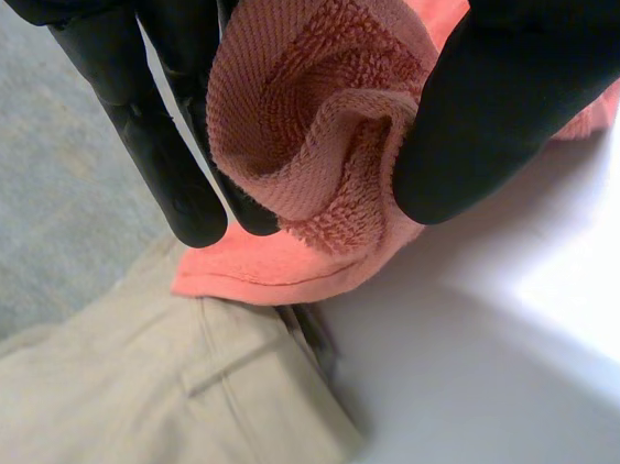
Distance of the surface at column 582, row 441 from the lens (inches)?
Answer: 5.0 in
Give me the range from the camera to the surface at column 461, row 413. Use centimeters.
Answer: 15.5 cm
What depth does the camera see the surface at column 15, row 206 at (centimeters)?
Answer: 55.2 cm
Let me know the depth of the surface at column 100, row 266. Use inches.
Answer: 24.1 in
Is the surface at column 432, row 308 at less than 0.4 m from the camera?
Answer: yep
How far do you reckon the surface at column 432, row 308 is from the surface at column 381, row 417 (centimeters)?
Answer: 5.4 cm
